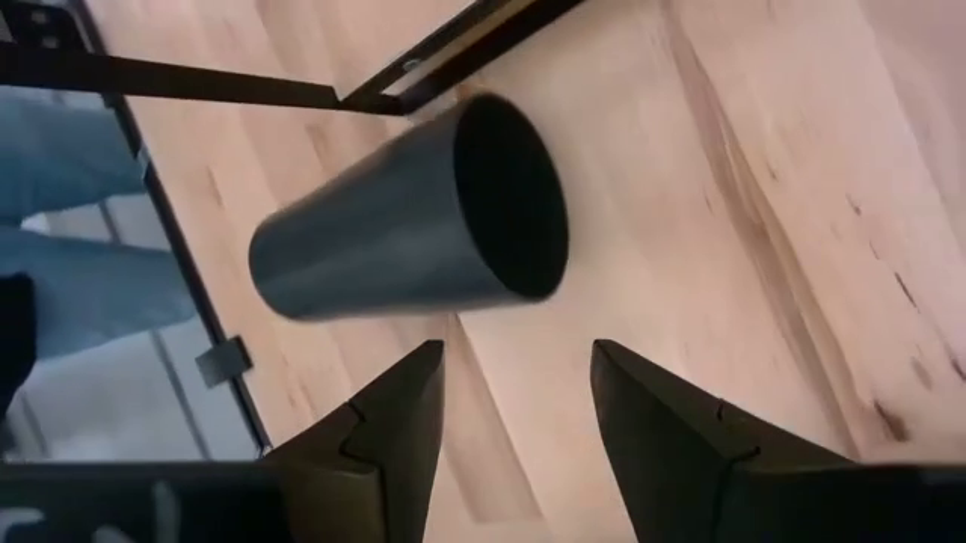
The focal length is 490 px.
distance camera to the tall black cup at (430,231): 0.15m
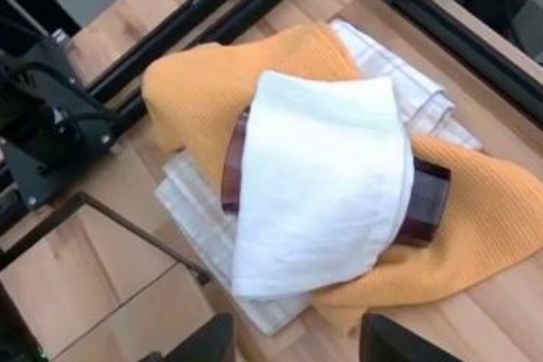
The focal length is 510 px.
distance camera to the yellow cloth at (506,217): 0.39m
